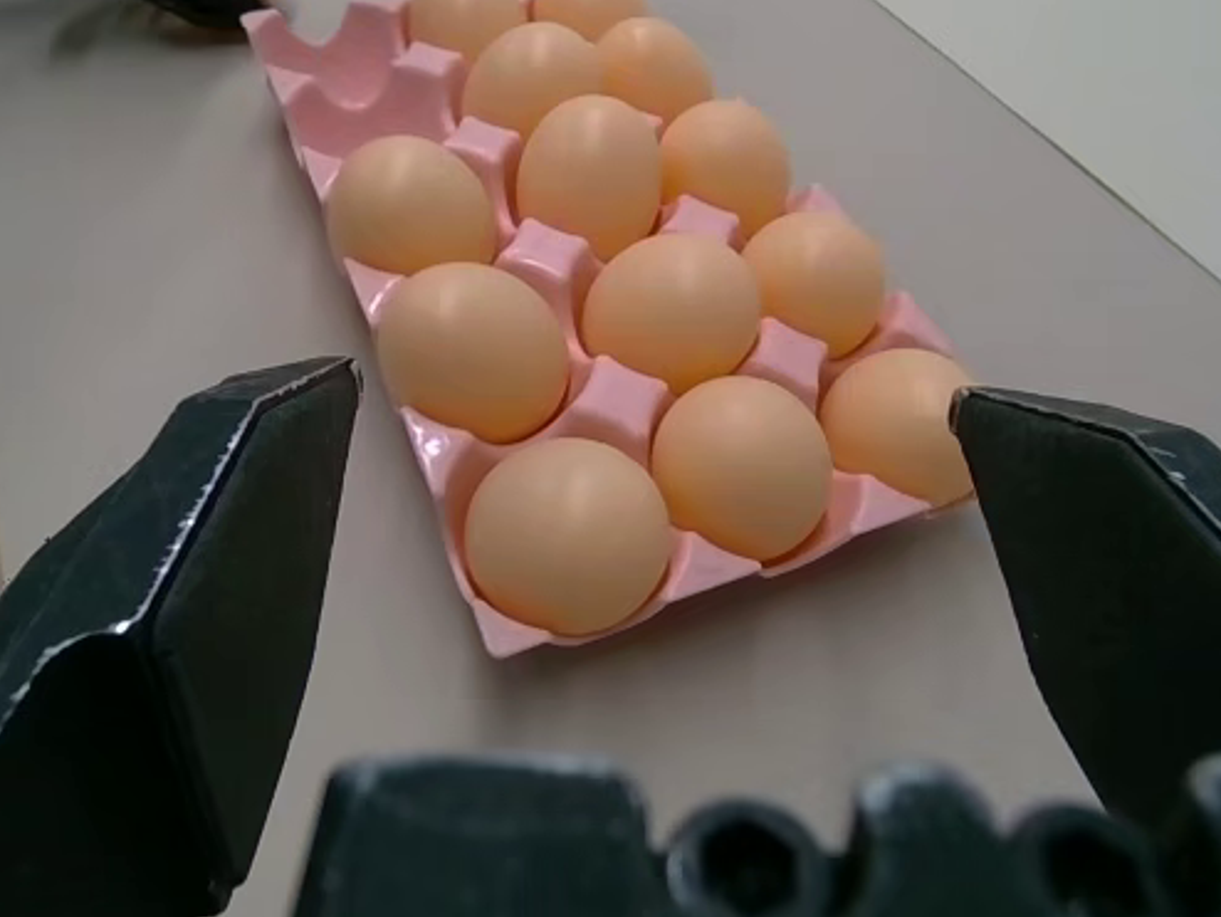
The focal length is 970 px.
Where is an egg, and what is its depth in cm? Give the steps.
Location: (473, 354)
Edge pixels: (382, 313), (567, 383)
Size in pixels = sqrt((567 - 382)**2 + (383 - 313)**2) = 198 px
True size ~ 4.4 cm
Distance from the camera = focal length * true size / size in pixels = 970 * 4.4 / 198 = 21.6 cm
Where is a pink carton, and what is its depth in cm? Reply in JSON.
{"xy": [364, 85], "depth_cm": 32.4}
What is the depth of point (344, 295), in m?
0.277
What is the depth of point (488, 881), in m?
0.045
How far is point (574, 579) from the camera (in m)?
0.184
